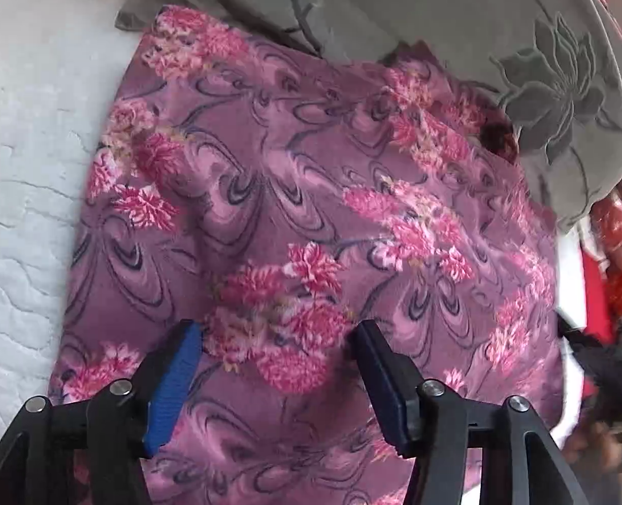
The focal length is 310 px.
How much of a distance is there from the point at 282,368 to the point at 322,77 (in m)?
0.158

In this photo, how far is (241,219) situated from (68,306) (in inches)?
2.97

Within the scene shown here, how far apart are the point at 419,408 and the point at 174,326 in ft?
0.275

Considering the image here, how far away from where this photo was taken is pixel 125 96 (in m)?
0.112

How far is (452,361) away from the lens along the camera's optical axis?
14.1 centimetres

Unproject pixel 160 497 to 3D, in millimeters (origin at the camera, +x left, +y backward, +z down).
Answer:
(53, -80, 92)

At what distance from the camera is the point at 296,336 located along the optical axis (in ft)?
0.371

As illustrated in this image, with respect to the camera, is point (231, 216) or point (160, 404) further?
point (231, 216)

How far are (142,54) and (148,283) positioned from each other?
11.6 cm

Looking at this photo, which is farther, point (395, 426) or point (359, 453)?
point (359, 453)

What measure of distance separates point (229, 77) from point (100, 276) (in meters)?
0.112

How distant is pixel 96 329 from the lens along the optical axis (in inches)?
3.55

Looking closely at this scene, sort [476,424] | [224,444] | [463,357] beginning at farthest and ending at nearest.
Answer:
[463,357]
[224,444]
[476,424]

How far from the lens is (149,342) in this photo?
0.098 meters

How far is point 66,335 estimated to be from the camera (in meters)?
0.085

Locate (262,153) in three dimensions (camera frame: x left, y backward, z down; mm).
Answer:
(20, -128, -42)

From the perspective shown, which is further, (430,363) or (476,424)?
(430,363)

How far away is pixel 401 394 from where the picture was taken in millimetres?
78

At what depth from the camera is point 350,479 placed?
0.113 meters

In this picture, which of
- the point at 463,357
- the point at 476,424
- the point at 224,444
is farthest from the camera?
the point at 463,357

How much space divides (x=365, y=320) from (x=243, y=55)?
0.485 ft

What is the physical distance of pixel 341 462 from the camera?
11.6 centimetres

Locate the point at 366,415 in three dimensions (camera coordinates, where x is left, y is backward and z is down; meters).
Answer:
(-0.025, -0.122, 0.070)
